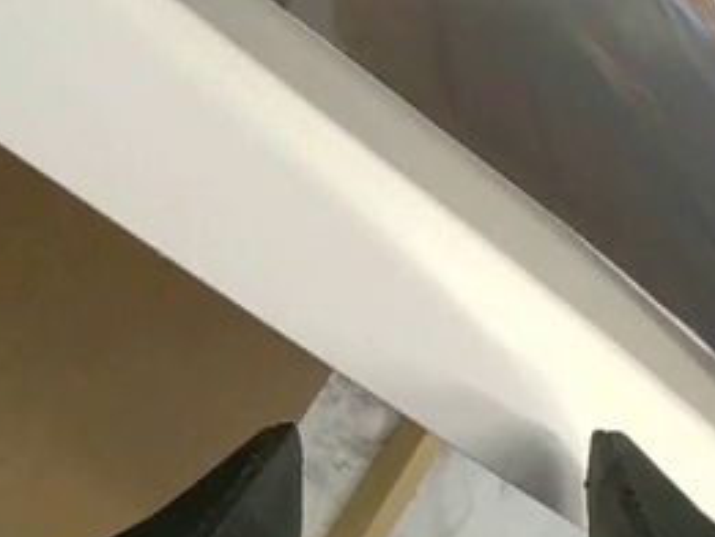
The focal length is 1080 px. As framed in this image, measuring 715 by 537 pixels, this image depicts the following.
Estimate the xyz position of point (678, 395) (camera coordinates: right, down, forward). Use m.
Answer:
(0.051, 0.020, 0.164)

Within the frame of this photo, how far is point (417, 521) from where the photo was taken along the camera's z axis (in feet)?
1.56

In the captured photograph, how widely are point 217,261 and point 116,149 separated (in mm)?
18

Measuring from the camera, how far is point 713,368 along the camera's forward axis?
0.585 ft

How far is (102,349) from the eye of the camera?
12.78 inches

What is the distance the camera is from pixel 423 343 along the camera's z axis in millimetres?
146

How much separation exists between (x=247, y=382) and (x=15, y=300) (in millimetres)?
94

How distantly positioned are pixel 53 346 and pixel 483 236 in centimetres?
19.7

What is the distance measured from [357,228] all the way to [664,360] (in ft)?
0.19

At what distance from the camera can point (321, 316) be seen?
0.461 ft

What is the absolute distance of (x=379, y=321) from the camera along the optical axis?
0.470ft

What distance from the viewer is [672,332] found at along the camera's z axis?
0.568 ft

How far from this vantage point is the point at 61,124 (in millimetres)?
126

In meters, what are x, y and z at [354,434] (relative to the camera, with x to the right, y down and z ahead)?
(0.000, 0.066, 0.427)

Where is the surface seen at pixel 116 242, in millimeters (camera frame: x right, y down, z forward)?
(-68, -7, 321)

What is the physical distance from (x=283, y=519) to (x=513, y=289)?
1.72 inches

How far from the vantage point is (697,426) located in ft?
0.55

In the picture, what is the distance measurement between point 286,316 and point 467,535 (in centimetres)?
39.5
